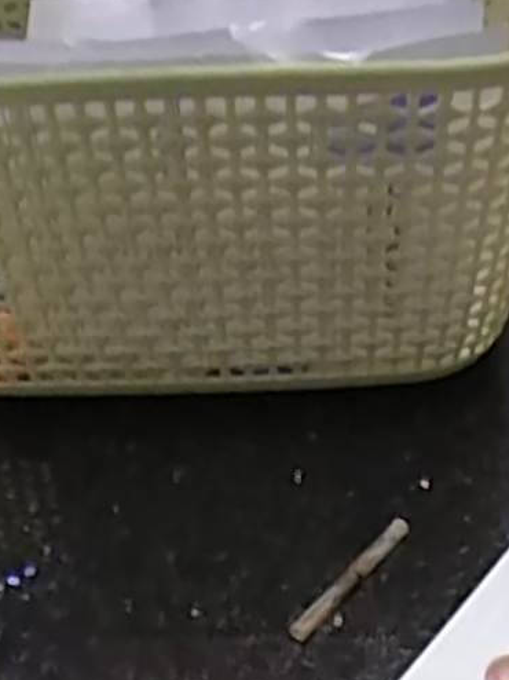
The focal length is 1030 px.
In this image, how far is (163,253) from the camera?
0.218m

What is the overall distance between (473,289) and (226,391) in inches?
2.42

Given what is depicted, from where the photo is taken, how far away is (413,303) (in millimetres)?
225

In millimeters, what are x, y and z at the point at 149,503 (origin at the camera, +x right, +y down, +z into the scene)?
(-23, 36, 224)

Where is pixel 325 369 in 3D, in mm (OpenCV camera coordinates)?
(16, 7, 238)

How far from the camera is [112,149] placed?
20.4 centimetres

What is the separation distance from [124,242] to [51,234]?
1.5 centimetres

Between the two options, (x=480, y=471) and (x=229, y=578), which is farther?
(x=480, y=471)

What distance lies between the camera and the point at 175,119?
20.0 cm

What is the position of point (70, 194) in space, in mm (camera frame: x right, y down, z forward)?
(-37, -29, 210)

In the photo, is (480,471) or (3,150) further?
(480,471)

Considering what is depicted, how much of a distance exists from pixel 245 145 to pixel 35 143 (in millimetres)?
40

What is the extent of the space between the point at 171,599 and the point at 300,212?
8.2cm

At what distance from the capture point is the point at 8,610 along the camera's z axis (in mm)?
202

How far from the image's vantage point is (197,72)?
19.2cm

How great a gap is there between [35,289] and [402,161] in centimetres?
8.2

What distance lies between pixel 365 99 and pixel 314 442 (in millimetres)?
80

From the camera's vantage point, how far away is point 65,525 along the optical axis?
0.220 meters

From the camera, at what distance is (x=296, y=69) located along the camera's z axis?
7.52 inches

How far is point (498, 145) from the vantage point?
203mm

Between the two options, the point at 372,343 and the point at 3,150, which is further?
the point at 372,343
